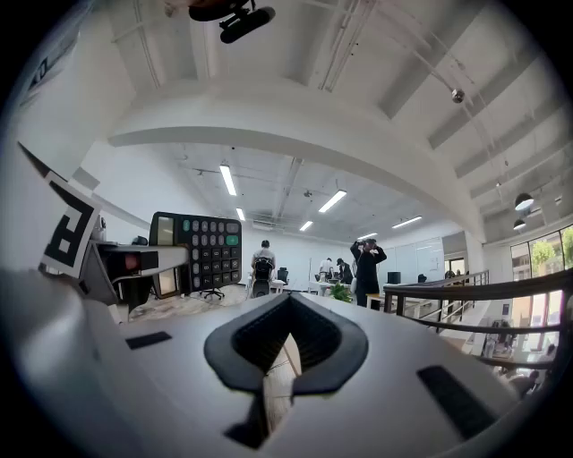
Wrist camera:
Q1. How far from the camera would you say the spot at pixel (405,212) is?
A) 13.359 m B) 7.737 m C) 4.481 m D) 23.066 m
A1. C

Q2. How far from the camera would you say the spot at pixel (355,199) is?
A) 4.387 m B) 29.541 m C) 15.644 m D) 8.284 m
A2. A

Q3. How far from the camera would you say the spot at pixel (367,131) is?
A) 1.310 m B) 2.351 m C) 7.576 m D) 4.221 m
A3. A

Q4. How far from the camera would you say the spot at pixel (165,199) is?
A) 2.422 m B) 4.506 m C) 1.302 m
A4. A

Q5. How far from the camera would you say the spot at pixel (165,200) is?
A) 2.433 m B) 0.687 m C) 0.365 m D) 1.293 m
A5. A

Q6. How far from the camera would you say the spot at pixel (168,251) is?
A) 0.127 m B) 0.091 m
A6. A

